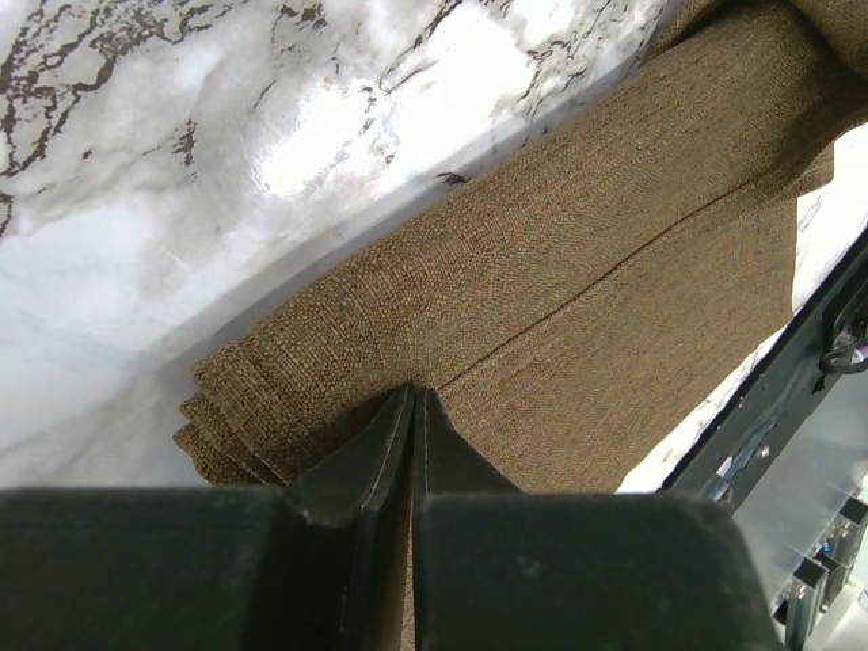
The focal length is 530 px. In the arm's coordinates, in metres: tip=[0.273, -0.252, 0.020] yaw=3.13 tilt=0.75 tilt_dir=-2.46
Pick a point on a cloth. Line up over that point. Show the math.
Cloth: at (583, 290)
Going straight down, the gripper lands at: (403, 389)
Offset right in the image: about 0.063 m
Offset up in the image: about 0.020 m
Image right, in the arm's axes = (cos(yaw), sin(yaw)) = (cos(3.13), sin(3.13)) = (-1.000, 0.012)
Image up, in the arm's axes = (-sin(yaw), cos(yaw)) = (-0.012, -1.000)
Move = offset right * image right + offset up * image up = 0.063 * (-1.000, 0.012) + 0.020 * (-0.012, -1.000) = (-0.063, -0.019) m
New position = tip + move = (0.273, -0.252) + (-0.063, -0.019) = (0.210, -0.271) m
Distance to move = sqrt((-0.063)^2 + (-0.019)^2) = 0.066 m
Lined up to begin with (within 0.02 m)? 0.066 >= 0.02, so no
